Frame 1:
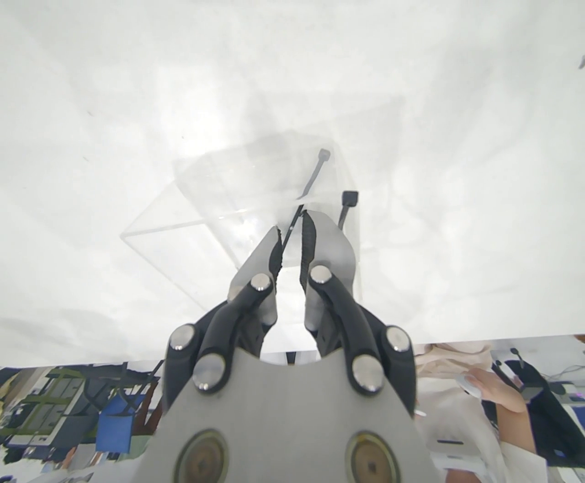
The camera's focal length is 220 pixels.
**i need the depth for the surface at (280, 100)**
8.4 centimetres

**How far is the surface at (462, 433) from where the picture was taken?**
70.3 centimetres

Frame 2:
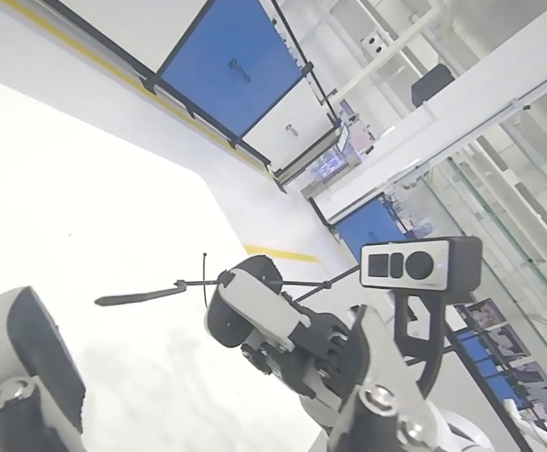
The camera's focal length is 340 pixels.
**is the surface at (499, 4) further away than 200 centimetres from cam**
yes

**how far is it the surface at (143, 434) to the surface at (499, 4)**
493.5 centimetres

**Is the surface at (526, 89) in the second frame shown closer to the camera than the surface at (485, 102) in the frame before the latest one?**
no

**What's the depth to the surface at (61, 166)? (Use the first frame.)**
10.4 centimetres

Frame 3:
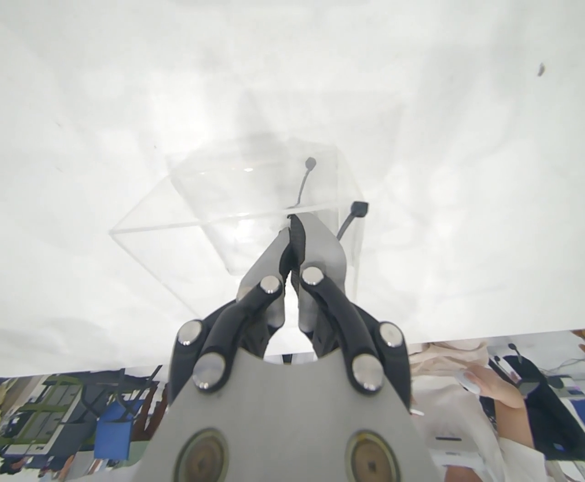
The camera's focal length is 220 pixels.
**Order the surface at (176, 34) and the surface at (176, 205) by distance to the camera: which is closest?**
the surface at (176, 34)

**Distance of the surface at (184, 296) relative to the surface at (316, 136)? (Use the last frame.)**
18.0 centimetres

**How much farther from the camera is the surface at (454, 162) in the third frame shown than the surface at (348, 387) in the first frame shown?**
4.1 centimetres

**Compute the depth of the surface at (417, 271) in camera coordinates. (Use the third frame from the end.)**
16.4 centimetres

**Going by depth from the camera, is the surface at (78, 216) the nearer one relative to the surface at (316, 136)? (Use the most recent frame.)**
no

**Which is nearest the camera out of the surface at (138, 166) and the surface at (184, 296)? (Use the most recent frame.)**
the surface at (138, 166)

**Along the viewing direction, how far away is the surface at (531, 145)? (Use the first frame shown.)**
9.6 centimetres

